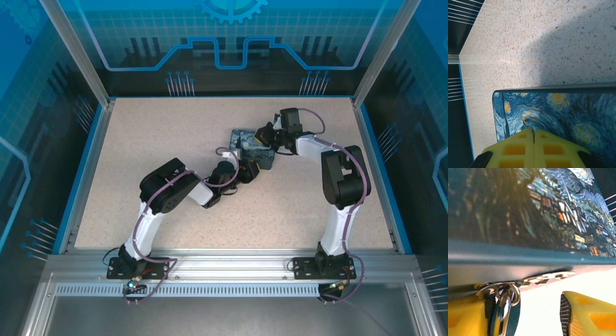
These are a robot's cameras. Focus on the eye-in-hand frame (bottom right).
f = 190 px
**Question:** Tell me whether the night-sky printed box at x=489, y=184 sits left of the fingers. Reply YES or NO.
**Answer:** YES

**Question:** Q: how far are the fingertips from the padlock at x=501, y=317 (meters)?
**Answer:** About 0.021 meters straight-line.

